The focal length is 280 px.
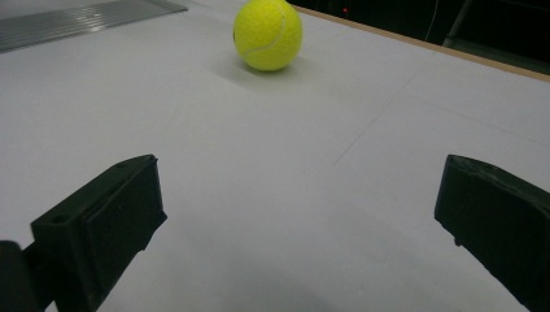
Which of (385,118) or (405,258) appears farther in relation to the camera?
(385,118)

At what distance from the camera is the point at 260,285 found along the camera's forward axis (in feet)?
0.406

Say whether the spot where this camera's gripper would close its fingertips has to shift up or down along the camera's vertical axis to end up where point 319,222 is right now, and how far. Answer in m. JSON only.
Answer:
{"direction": "down", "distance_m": 0.029}

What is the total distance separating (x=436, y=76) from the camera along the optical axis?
30.6cm

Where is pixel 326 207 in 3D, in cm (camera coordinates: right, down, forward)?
(2.9, 2.9, 15.9)

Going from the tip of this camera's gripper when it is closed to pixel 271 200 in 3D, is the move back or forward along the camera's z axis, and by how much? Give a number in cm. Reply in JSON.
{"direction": "forward", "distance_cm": 4.7}

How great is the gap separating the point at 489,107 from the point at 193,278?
0.292 m

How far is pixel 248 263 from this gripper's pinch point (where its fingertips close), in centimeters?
5.2

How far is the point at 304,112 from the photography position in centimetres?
23.0

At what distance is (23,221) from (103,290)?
11.4 centimetres

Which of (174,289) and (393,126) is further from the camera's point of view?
(393,126)

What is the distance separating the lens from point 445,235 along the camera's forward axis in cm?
15.1

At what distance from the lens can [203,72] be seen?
0.270 meters

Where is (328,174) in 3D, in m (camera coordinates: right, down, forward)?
(0.034, 0.012, 0.179)

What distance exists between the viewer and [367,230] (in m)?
0.149

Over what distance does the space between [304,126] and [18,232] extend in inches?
6.91

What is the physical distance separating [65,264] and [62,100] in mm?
213

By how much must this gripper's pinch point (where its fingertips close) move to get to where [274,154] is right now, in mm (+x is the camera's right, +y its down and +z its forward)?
(-9, -8, 77)

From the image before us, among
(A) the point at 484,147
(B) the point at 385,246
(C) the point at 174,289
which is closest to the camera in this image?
(C) the point at 174,289

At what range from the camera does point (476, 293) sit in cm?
12.8

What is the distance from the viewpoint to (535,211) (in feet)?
0.206

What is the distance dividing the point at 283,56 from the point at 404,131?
12.2cm

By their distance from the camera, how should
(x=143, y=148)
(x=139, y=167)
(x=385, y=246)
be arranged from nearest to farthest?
(x=139, y=167)
(x=385, y=246)
(x=143, y=148)

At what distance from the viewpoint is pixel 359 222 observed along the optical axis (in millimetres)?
153

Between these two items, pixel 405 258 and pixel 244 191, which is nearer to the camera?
pixel 405 258

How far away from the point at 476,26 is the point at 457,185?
63.59 inches

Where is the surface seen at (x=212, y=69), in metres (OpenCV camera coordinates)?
(-0.061, -0.084, 0.276)
